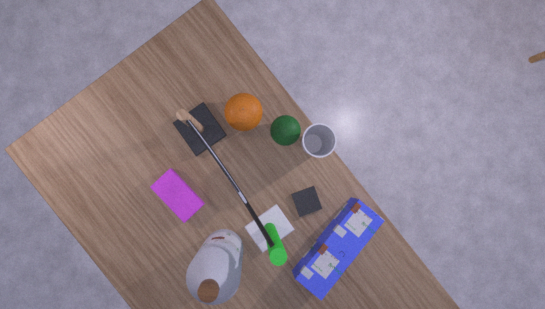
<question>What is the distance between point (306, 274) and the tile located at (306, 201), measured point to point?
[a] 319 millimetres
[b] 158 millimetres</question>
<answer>b</answer>
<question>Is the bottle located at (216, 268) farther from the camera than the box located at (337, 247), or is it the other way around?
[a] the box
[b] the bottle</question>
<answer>a</answer>
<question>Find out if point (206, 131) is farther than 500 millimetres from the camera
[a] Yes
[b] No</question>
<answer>a</answer>
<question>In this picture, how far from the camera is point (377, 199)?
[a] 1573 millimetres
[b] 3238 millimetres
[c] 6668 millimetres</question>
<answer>a</answer>
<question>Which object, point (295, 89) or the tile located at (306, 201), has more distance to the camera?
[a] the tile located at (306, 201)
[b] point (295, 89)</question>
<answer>b</answer>
